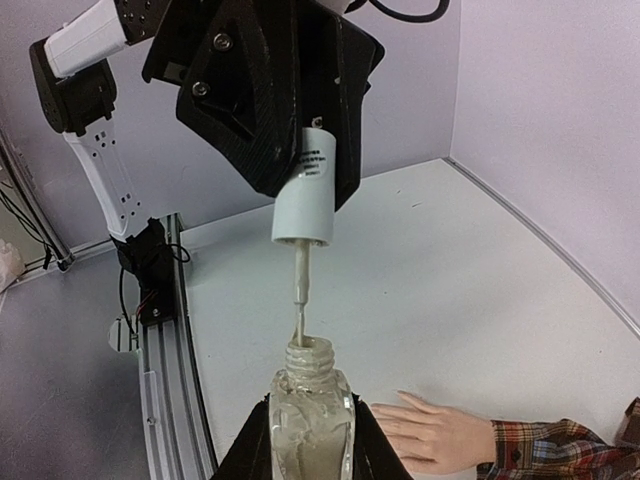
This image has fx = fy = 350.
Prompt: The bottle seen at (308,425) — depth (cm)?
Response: 7.2cm

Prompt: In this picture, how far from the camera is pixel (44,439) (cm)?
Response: 37.5cm

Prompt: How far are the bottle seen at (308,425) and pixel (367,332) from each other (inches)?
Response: 18.1in

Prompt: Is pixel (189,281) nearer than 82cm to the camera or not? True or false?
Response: true

